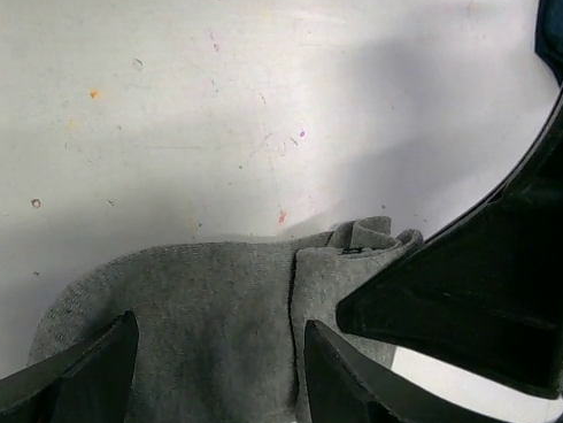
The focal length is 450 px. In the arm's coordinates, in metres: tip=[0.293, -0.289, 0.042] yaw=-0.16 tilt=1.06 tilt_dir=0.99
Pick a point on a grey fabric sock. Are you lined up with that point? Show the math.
Grey fabric sock: pixel (214, 386)
Where the gripper would land if lowered straight down: (178, 322)
Gap right in the image ~ 0.016 m
Gap up in the image ~ -0.026 m
Image right, in the arm's axes = (cos(yaw), sin(yaw)) = (cos(-0.16), sin(-0.16)) = (0.987, -0.159)
Image up, in the arm's axes = (-sin(yaw), cos(yaw)) = (0.159, 0.987)
Move = gap right * image right + gap up * image up = 0.016 * (0.987, -0.159) + (-0.026) * (0.159, 0.987) = (0.012, -0.028) m
Target = tip + move = (0.293, -0.289) + (0.012, -0.028) = (0.305, -0.317) m
Distance to move = sqrt(0.012**2 + (-0.028)**2) = 0.030 m
Lined up (within 0.02 m)? 0.030 >= 0.02, so no
